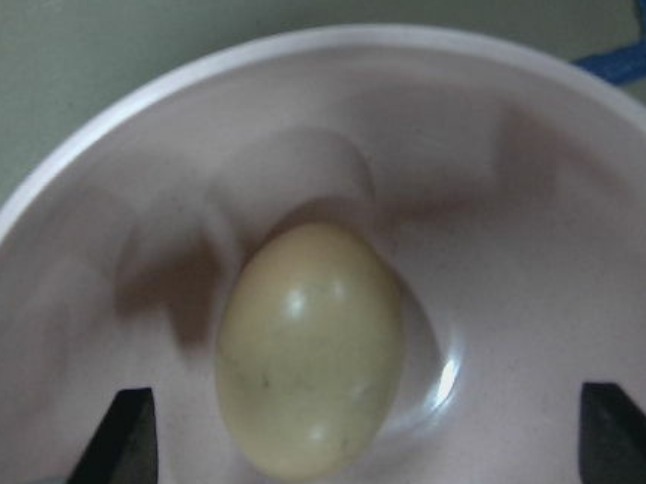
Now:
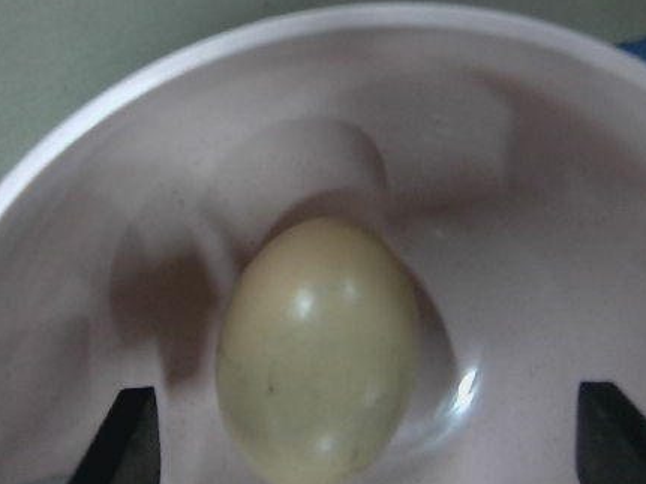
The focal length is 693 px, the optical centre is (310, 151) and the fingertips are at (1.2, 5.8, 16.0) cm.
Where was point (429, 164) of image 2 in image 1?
[413, 171]
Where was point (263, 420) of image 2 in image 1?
[258, 413]
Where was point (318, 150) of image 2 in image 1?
[309, 159]
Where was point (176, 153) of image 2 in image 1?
[176, 163]
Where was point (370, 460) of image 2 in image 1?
[360, 449]
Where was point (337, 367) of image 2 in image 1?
[327, 362]
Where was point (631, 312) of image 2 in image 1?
[604, 308]
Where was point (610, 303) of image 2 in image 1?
[584, 300]
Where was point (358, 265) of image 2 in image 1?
[346, 268]
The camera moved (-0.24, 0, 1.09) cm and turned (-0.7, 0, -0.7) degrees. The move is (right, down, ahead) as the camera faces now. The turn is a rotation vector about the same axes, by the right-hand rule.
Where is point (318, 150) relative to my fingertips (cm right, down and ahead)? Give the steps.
In image 1: (309, 159)
Lens distortion: small
Corrected for the turn = (309, 159) rotated by (0.7, 0, 0.7) degrees = (309, 151)
Parallax in x = 309 − 318 = -9 px, too small to triangulate
Estimated depth ≈ 16.1 cm
Right of the camera = (x − centre x) × depth ÷ focal length = (318 − 310) × 16.1 ÷ 693 = 0.2 cm
Down from the camera = (y − centre y) × depth ÷ focal length = (150 − 151) × 16.1 ÷ 693 = 0.0 cm
Offset = (right, down, depth) − fingertips = (0.2, 0.0, 16.1) − (1.2, 5.8, 16.0) = (-1.0, -5.8, 0.1) cm
Is that point where the fingertips would close? no
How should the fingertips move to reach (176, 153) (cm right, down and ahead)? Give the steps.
In image 1: (176, 163)
Lens distortion: small
Corrected for the turn = (176, 163) rotated by (0.7, 0, 0.7) degrees = (176, 153)
Parallax in x = 176 − 176 = 0 px, too small to triangulate
Estimated depth ≈ 15.9 cm
Right of the camera = (x − centre x) × depth ÷ focal length = (176 − 310) × 15.9 ÷ 693 = -3.1 cm
Down from the camera = (y − centre y) × depth ÷ focal length = (153 − 151) × 15.9 ÷ 693 = 0.0 cm
Offset = (right, down, depth) − fingertips = (-3.1, 0.0, 15.9) − (1.2, 5.8, 16.0) = (-4.3, -5.8, -0.1) cm
Is that point where the fingertips would close? no
